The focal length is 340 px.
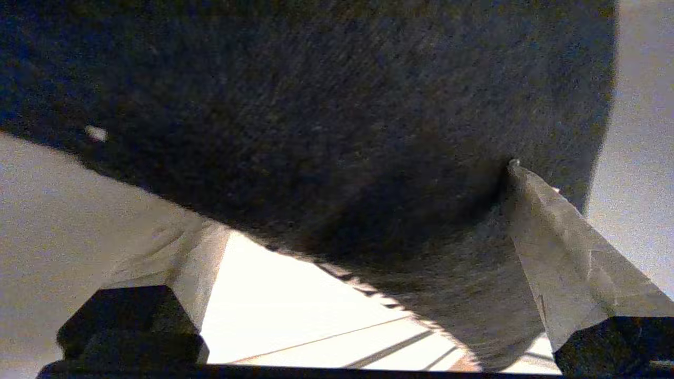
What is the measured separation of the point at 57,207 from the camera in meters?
0.116

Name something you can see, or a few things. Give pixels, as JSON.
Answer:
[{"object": "cushion", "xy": [316, 116]}, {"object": "bright shelf", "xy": [284, 315]}]

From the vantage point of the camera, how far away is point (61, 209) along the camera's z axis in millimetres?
117

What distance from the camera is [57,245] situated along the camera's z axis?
119mm

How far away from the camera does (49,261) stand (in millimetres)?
119

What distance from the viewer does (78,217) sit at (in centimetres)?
12.1
